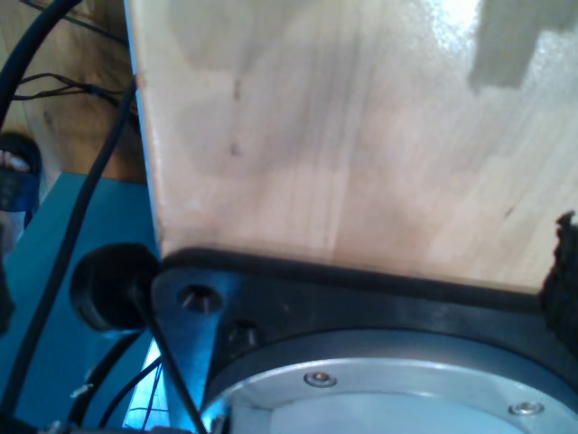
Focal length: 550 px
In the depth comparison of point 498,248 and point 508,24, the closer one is point 508,24.
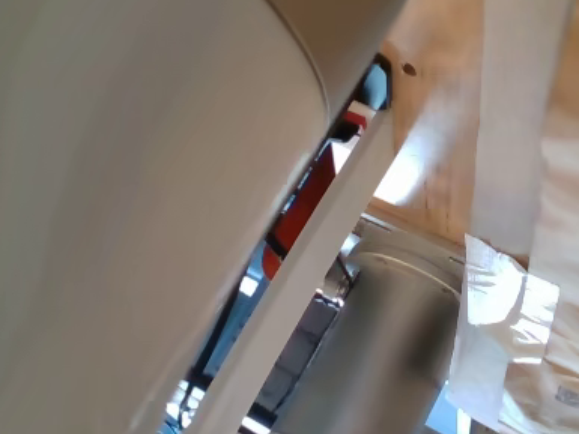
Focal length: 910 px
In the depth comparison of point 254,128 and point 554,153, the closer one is point 254,128.
